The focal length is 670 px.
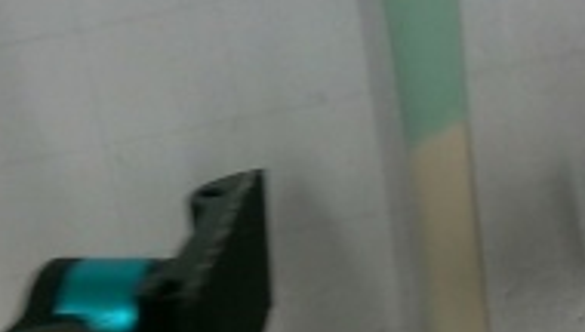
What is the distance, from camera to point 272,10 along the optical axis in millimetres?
111

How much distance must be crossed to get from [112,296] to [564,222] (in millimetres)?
71

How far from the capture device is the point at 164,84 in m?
0.12

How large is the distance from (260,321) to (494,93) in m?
0.05

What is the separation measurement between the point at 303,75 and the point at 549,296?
0.06 meters

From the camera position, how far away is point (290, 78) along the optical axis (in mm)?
111

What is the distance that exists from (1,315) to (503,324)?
0.09m

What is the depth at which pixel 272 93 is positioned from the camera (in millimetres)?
112

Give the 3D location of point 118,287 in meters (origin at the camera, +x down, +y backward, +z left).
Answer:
(0.014, -0.076, 0.019)

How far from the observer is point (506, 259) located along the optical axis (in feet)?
0.35

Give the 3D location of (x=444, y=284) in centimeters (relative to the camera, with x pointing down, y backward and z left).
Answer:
(2.0, -10.8, -2.5)

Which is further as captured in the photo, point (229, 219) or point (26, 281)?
point (26, 281)

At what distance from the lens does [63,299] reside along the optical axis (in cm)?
7.6

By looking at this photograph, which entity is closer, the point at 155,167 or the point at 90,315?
the point at 90,315

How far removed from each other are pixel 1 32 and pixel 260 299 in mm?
65

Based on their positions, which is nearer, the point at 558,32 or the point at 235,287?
the point at 235,287

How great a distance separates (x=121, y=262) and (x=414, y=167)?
0.05m

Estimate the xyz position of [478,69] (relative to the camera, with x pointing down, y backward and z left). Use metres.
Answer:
(-0.016, -0.105, -0.030)

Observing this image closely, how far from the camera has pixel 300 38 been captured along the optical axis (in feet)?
0.36

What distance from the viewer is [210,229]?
0.262 feet

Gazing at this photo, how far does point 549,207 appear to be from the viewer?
0.10 meters
